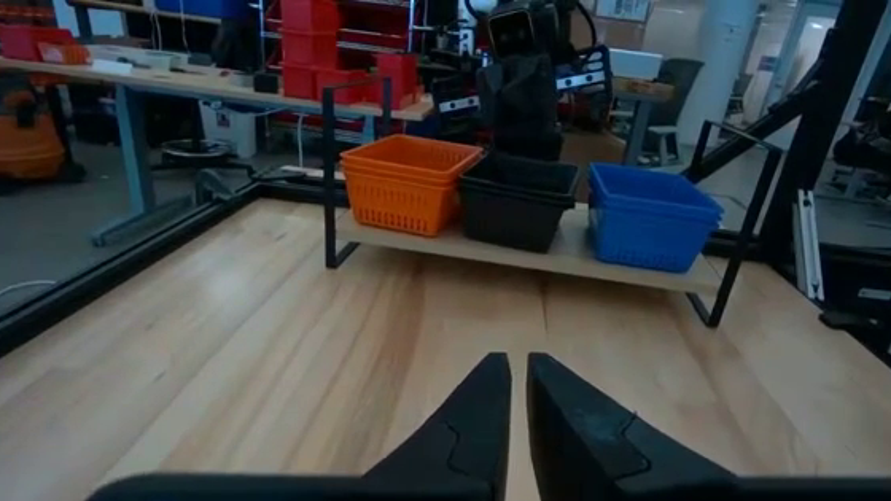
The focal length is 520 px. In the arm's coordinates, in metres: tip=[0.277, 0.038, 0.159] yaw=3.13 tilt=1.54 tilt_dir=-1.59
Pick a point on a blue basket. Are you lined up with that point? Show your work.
Blue basket: at (654, 217)
Spot straight below the gripper: below the picture
Error right in the picture ~ 0.162 m
Error up in the picture ~ 0.388 m
Picture right, in the arm's axes = (cos(yaw), sin(yaw)) = (cos(3.13), sin(3.13)) = (-1.000, 0.012)
Picture up, in the arm's axes = (-sin(yaw), cos(yaw)) = (-0.012, -1.000)
Move = error right * picture right + error up * picture up = 0.162 * (-1.000, 0.012) + 0.388 * (-0.012, -1.000) = (-0.167, -0.386) m
Goal = tip + move = (0.277, 0.038) + (-0.167, -0.386) = (0.110, -0.348) m
Distance to move = sqrt((-0.167)**2 + (-0.386)**2) = 0.421 m
Lined up (within 0.02 m)? 0.421 >= 0.02, so no
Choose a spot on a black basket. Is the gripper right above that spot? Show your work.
Black basket: at (516, 190)
Spot straight below the gripper: below the picture
Error right in the picture ~ 0.027 m
Error up in the picture ~ 0.397 m
Picture right, in the arm's axes = (cos(yaw), sin(yaw)) = (cos(3.13), sin(3.13)) = (-1.000, 0.012)
Picture up, in the arm's axes = (-sin(yaw), cos(yaw)) = (-0.012, -1.000)
Move = error right * picture right + error up * picture up = 0.027 * (-1.000, 0.012) + 0.397 * (-0.012, -1.000) = (-0.032, -0.397) m
Goal = tip + move = (0.277, 0.038) + (-0.032, -0.397) = (0.245, -0.359) m
Distance to move = sqrt((-0.032)**2 + (-0.397)**2) = 0.398 m
Lined up (within 0.02 m)? 0.398 >= 0.02, so no
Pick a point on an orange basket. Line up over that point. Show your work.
Orange basket: at (403, 169)
Spot straight below the gripper: below the picture
Error right in the picture ~ -0.082 m
Error up in the picture ~ 0.406 m
Picture right, in the arm's axes = (cos(yaw), sin(yaw)) = (cos(3.13), sin(3.13)) = (-1.000, 0.012)
Picture up, in the arm's axes = (-sin(yaw), cos(yaw)) = (-0.012, -1.000)
Move = error right * picture right + error up * picture up = -0.082 * (-1.000, 0.012) + 0.406 * (-0.012, -1.000) = (0.077, -0.407) m
Goal = tip + move = (0.277, 0.038) + (0.077, -0.407) = (0.354, -0.369) m
Distance to move = sqrt(0.077**2 + (-0.407)**2) = 0.414 m
Lined up to begin with (within 0.02 m)? 0.414 >= 0.02, so no
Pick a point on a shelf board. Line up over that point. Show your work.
Shelf board: at (568, 260)
Spot straight below the gripper: below the picture
Error right in the picture ~ 0.090 m
Error up in the picture ~ 0.405 m
Picture right, in the arm's axes = (cos(yaw), sin(yaw)) = (cos(3.13), sin(3.13)) = (-1.000, 0.012)
Picture up, in the arm's axes = (-sin(yaw), cos(yaw)) = (-0.012, -1.000)
Move = error right * picture right + error up * picture up = 0.090 * (-1.000, 0.012) + 0.405 * (-0.012, -1.000) = (-0.095, -0.404) m
Goal = tip + move = (0.277, 0.038) + (-0.095, -0.404) = (0.182, -0.366) m
Distance to move = sqrt((-0.095)**2 + (-0.404)**2) = 0.415 m
Lined up to begin with (within 0.02 m)? 0.415 >= 0.02, so no
